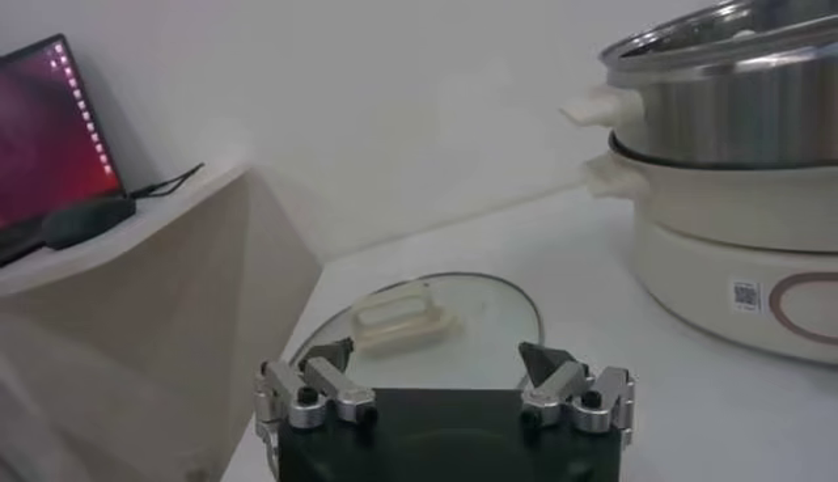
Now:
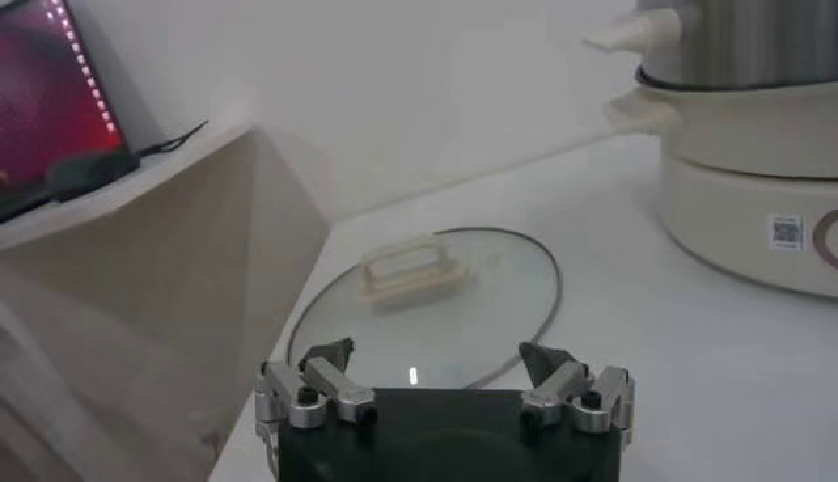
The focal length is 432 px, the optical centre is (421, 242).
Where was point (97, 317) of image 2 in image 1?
[85, 353]
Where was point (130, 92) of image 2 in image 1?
[128, 135]
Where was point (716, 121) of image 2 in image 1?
[681, 191]
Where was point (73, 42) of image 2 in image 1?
[75, 89]
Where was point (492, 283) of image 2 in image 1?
[478, 331]
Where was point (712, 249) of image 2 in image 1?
[684, 305]
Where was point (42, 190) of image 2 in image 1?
[36, 236]
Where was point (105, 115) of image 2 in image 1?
[102, 158]
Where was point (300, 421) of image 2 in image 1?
on the gripper
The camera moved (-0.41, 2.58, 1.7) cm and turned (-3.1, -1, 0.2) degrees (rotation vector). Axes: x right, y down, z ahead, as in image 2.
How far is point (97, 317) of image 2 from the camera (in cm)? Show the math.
Same point in image 1: (85, 353)
Lens distortion: small
Corrected for the turn = (85, 353) rotated by (3.1, 1, -0.2) degrees = (101, 328)
Shift in y = 328 − 317 = 11 px
Pixels from centre = 328 − 242 = 86 px
Depth = (focal length × move down − pixels from centre × move ahead) / shift = (432 × 2.58 − 86 × 1.7) / 11 = (1114.56 − 146.2) / 11 = 968.36 / 11 = 88.0 cm
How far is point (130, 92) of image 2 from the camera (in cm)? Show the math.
Same point in image 1: (128, 135)
Lens distortion: small
Corrected for the turn = (128, 135) rotated by (3.1, 1, -0.2) degrees = (134, 112)
Shift in y = 112 − 92 = 20 px
Pixels from centre = 112 − 242 = -130 px
Depth = (focal length × move down − pixels from centre × move ahead) / shift = (432 × 2.58 − (-130) × 1.7) / 20 = (1114.56 − (-221)) / 20 = 1335.56 / 20 = 66.8 cm
